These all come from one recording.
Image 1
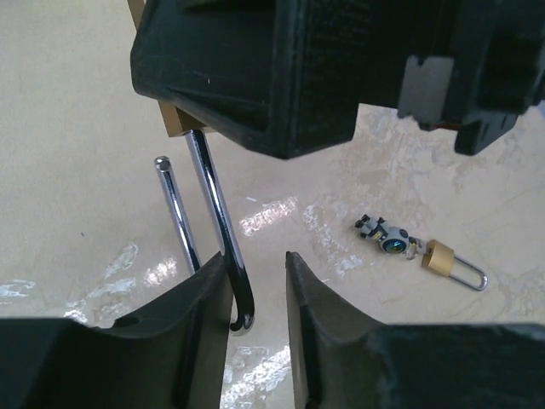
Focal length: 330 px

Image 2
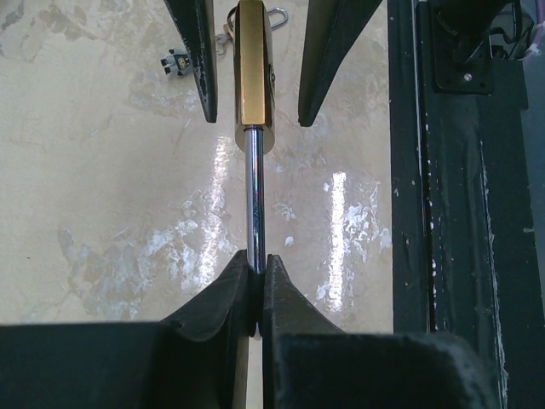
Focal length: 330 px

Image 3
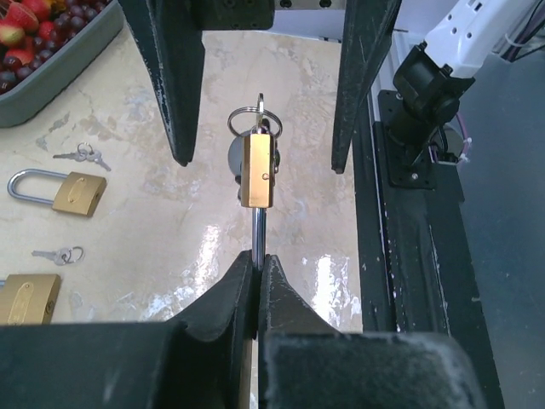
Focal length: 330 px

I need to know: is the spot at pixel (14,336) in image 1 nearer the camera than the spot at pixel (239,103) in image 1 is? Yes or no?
Yes.
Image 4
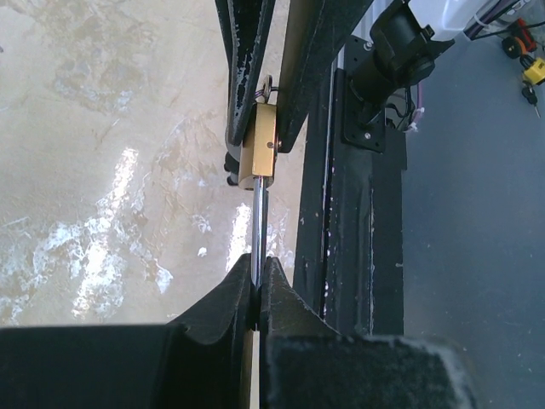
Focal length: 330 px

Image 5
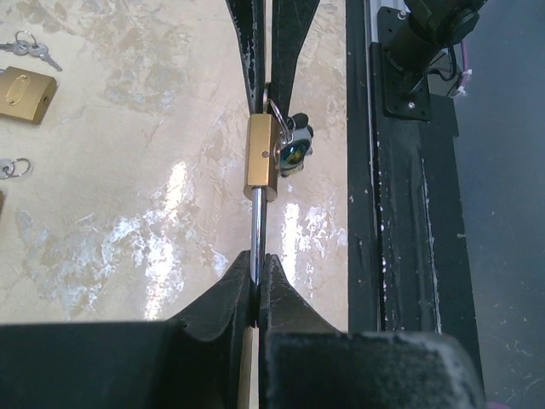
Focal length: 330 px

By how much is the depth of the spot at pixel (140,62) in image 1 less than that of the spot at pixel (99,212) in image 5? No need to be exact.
23 cm.
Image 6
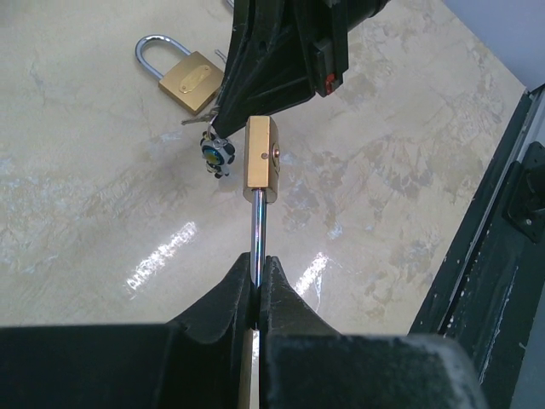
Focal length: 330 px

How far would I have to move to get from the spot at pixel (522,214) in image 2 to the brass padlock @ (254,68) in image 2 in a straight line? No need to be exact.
36 cm.
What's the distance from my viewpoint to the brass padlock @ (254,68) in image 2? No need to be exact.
12 cm.
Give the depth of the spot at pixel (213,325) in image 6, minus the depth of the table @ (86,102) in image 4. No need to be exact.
-28 cm.
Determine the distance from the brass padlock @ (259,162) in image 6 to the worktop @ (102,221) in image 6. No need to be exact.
24 cm.
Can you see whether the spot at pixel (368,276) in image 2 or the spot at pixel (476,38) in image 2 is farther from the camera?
The spot at pixel (476,38) in image 2.
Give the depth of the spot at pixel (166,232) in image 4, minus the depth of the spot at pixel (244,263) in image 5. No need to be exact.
22 cm.
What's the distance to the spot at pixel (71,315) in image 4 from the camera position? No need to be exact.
29 cm.
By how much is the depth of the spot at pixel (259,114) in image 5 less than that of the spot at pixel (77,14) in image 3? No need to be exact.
40 cm.
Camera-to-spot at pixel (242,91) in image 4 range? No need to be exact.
11 cm.
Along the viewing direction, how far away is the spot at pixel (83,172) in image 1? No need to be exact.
27 cm.
